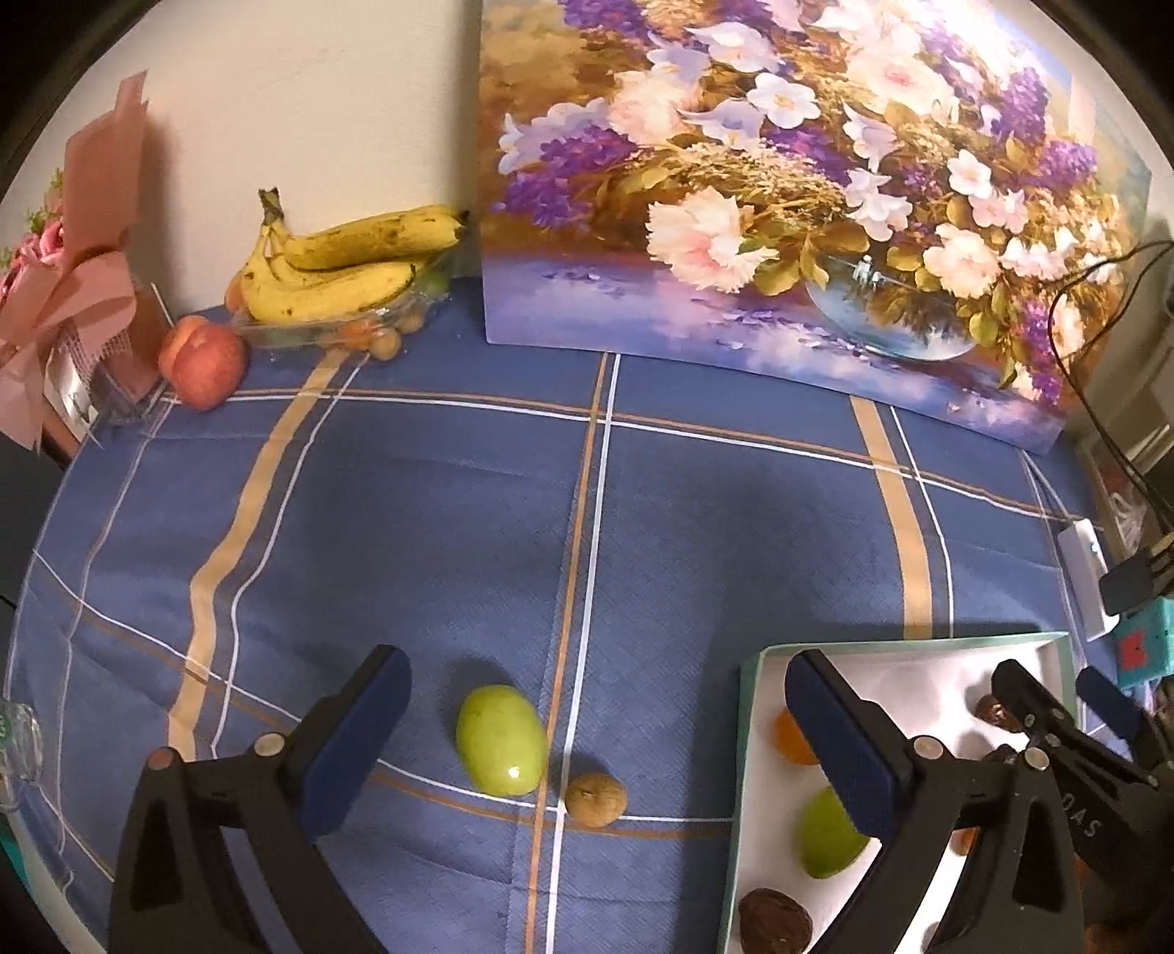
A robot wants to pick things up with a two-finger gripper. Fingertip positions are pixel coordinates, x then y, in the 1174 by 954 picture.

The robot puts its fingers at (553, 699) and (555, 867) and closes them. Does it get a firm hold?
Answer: No

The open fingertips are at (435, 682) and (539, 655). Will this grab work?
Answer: No

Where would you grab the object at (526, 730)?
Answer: [[443, 751], [570, 727]]

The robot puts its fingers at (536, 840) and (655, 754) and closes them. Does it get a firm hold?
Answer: Yes

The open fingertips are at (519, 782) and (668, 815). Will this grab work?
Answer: No

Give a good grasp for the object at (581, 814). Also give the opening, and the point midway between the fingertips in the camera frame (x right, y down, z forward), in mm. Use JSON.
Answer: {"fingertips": [[579, 756], [612, 838]], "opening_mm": 43, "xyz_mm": [1, 125, 173]}

